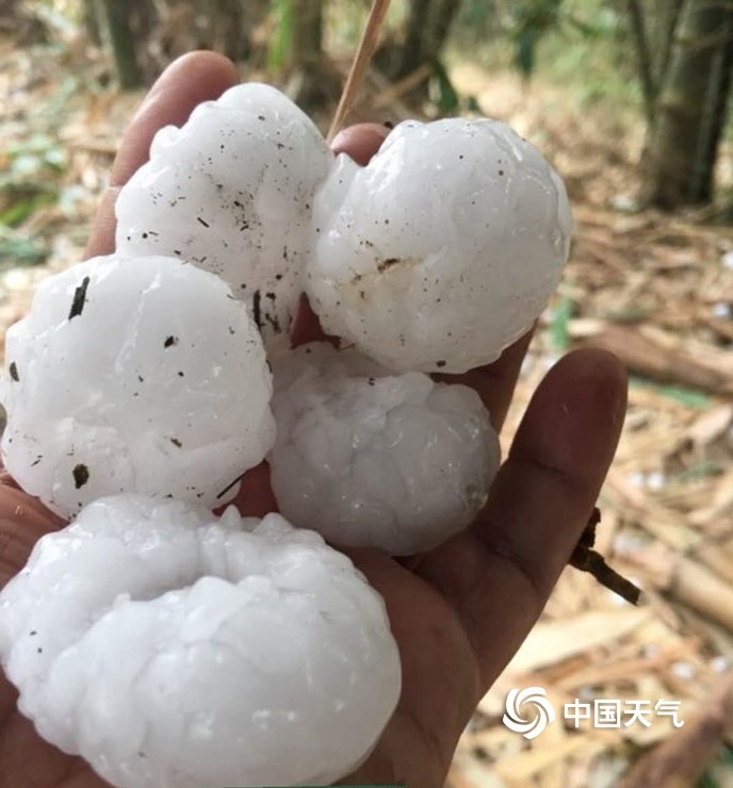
Of the brown twig near (600, 564) and the ice ball near (438, 246), the one with the larger depth is the brown twig.
Width-wise, the ice ball near (438, 246) comes in at 4.6 cm.
The width across the brown twig near (600, 564) works out to 0.6 cm.
